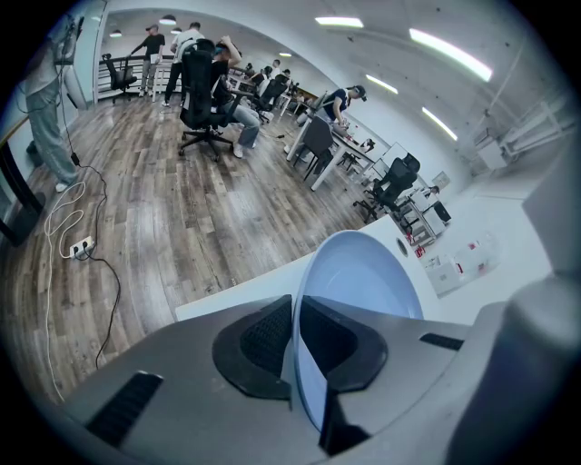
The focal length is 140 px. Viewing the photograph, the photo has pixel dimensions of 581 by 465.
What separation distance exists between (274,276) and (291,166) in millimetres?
2084

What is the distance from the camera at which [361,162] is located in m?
4.416

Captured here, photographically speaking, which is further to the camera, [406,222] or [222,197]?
[406,222]

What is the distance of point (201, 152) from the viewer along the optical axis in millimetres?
1223

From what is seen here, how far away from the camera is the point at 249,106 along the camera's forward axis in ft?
7.910

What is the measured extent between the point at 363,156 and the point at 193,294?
2285mm

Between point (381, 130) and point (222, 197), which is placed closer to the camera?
point (222, 197)

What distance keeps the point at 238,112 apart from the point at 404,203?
2.508 m

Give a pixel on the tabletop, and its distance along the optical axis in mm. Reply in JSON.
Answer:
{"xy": [231, 297], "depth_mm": 115}

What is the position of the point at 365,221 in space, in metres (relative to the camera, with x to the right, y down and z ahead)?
(1.186, -0.154, 2.135)

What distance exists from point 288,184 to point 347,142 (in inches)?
34.47

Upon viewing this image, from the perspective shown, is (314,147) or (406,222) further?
(406,222)

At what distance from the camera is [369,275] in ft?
0.562

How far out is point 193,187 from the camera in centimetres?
96.4

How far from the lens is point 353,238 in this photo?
15.9cm

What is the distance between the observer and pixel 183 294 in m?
0.583

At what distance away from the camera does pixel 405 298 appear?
0.167 m

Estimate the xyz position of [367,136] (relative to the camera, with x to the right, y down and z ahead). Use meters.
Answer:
(2.723, -3.500, 4.181)
